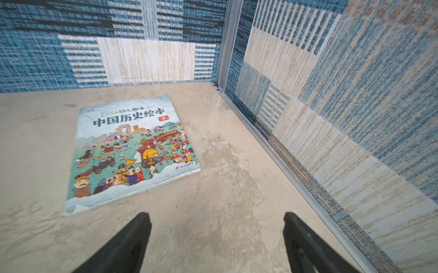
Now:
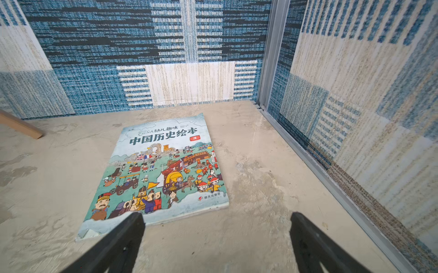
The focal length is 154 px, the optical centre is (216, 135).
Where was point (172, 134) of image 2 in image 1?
[140, 114]
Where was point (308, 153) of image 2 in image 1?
[255, 128]
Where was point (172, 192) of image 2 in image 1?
[151, 166]
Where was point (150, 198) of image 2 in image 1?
[131, 173]
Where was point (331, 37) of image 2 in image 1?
[274, 37]
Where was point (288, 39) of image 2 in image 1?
[243, 30]
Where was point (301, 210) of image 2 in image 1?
[250, 168]
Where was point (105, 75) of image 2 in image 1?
[42, 44]
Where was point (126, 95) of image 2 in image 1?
[74, 71]
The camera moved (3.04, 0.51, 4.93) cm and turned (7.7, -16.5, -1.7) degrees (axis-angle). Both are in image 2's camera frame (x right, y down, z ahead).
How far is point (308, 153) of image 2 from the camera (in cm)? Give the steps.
Match in image 1: (255, 128)
Lens distortion: small
Corrected for the turn = (255, 128) rotated by (-7.7, 16.5, 1.7) degrees = (308, 151)
Disparity in y = 151 − 153 = -2 px, too small to triangulate
Depth ≈ 34.1 cm
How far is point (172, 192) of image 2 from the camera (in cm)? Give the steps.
Match in image 1: (151, 166)
Lens distortion: small
Corrected for the turn = (151, 166) rotated by (-7.7, 16.5, 1.7) degrees = (196, 184)
Disparity in x = 196 − 172 = 24 px
Pixels from centre = 196 − 216 = -20 px
Depth = (focal length × move right − pixels from centre × move ahead) / disparity = (154 × 3.04 − (-20) × 4.93) / 24 = (468.16 − (-98.6)) / 24 = 566.76 / 24 = 23.6 cm
